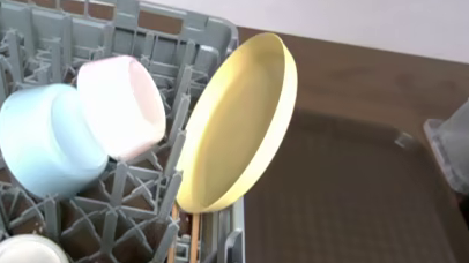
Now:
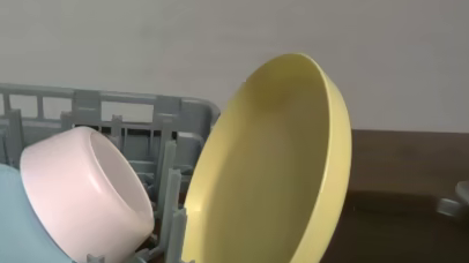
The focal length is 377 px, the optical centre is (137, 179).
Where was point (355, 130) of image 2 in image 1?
[371, 49]
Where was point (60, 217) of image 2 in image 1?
[102, 127]
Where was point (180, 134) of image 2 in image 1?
[202, 47]
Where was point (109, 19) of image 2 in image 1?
out of view
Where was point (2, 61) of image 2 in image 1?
out of view
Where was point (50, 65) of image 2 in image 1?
out of view
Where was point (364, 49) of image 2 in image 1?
out of view
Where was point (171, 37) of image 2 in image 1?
out of view
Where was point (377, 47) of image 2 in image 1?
out of view
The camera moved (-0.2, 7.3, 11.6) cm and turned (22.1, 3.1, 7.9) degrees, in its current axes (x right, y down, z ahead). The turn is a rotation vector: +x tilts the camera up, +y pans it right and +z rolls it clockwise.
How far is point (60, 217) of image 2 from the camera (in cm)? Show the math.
Match in image 1: (102, 127)
Lens distortion: small
Without the rotation = (102, 127) rotated by (-22.1, -3.1, -7.9) degrees = (83, 281)
Shift in y = 281 - 217 = 64 px
Pixels from centre = 281 - 179 = 102 px
Depth = (focal length * move down - pixels from centre * move ahead) / shift = (377 * 7.3 - 102 * 11.6) / 64 = (2752.1 - 1183.2) / 64 = 1568.9 / 64 = 24.5 cm
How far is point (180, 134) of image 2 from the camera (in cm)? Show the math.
Match in image 1: (202, 47)
Lens distortion: small
Without the rotation = (202, 47) rotated by (-22.1, -3.1, -7.9) degrees = (170, 192)
Shift in y = 192 - 134 = 58 px
Pixels from centre = 192 - 179 = 13 px
Depth = (focal length * move down - pixels from centre * move ahead) / shift = (377 * 7.3 - 13 * 11.6) / 58 = (2752.1 - 150.8) / 58 = 2601.3 / 58 = 44.9 cm
